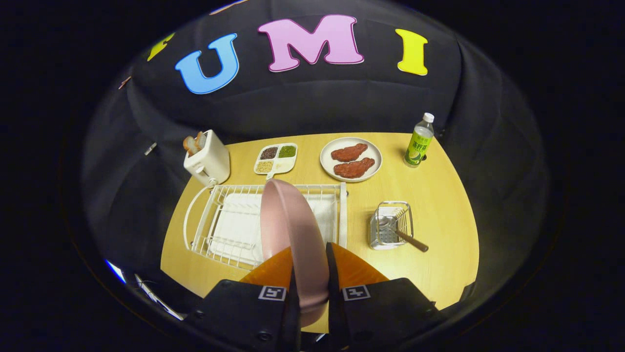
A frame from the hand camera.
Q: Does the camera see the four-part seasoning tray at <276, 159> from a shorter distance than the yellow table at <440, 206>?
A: Nope.
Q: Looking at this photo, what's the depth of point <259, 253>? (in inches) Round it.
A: 14 in.
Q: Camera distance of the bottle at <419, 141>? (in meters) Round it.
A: 0.37 m.
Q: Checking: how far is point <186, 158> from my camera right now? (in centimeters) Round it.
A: 42 cm.
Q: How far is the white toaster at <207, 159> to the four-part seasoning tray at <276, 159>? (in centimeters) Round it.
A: 24 cm.
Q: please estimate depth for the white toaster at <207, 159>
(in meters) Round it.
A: 0.43 m.
